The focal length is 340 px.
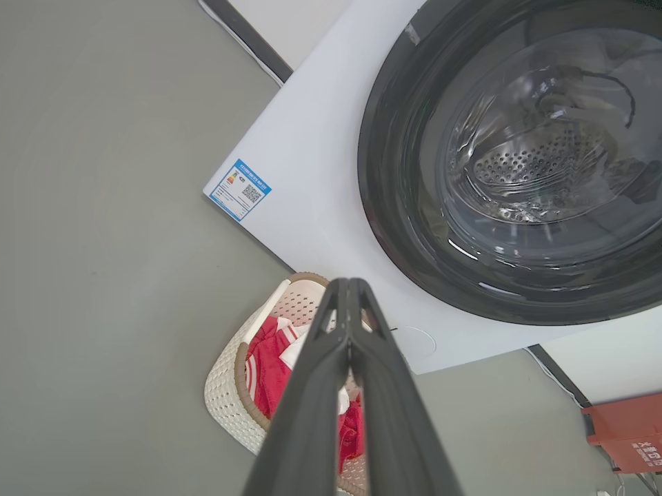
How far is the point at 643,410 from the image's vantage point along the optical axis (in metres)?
1.484

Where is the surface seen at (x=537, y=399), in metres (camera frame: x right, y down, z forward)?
(0.883, 0.652, 1.362)

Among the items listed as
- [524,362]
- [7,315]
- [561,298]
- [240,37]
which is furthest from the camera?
[524,362]

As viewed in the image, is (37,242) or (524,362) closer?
(37,242)

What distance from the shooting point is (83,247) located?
1.623ft

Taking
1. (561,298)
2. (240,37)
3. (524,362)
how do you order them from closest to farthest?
(561,298), (240,37), (524,362)

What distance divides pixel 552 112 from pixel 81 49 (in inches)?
31.24

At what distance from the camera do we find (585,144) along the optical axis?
0.428 meters

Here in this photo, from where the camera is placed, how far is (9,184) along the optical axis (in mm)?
470

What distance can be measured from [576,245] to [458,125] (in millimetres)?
266

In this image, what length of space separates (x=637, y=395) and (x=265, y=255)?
6.580 ft

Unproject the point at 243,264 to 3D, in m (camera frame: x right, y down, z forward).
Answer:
(-0.168, 0.032, 0.664)

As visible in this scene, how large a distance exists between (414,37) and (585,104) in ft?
0.755

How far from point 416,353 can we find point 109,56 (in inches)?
34.15

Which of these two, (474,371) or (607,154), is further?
(474,371)

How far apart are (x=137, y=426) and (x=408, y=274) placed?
43.7cm

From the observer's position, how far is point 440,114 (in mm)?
428

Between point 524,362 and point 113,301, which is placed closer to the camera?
point 113,301

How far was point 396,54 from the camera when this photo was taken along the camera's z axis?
1.284ft

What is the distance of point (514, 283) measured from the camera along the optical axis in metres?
0.525

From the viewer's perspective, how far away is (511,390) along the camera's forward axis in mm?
1236

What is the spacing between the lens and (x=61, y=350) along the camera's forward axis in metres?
0.419

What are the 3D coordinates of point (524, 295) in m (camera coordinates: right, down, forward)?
(0.312, 0.076, 0.526)
